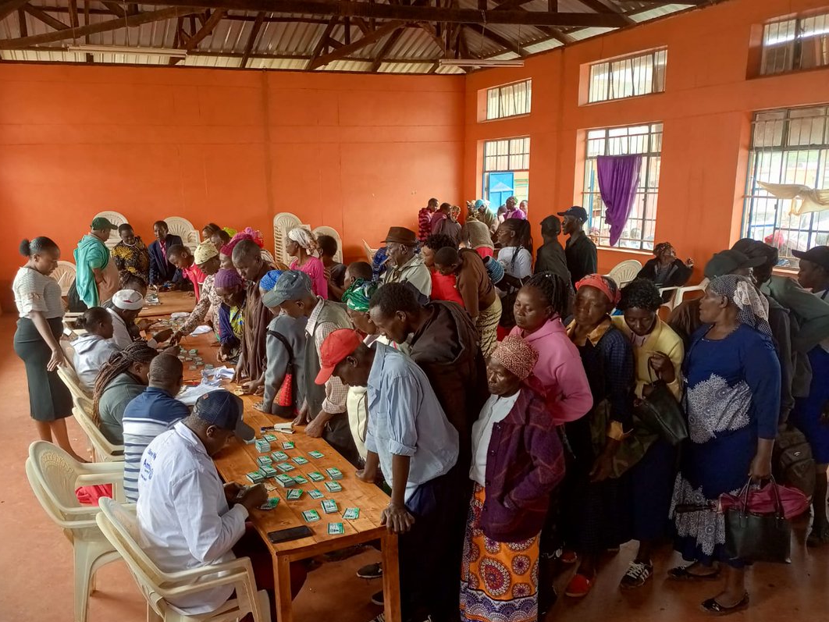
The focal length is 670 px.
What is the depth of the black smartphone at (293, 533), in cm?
269.7
